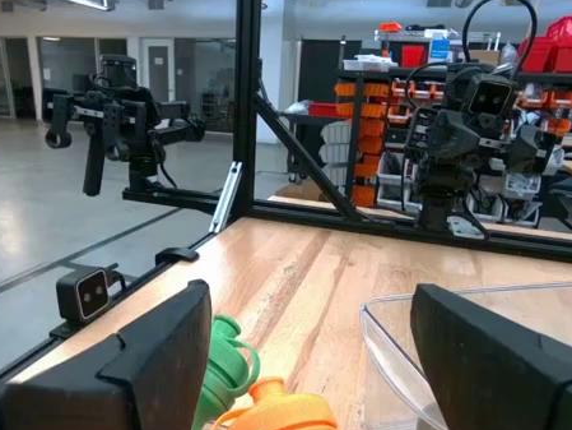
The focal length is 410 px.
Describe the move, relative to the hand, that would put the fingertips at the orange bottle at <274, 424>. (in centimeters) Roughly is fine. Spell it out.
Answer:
One centimetre to the left, seven centimetres down and two centimetres forward
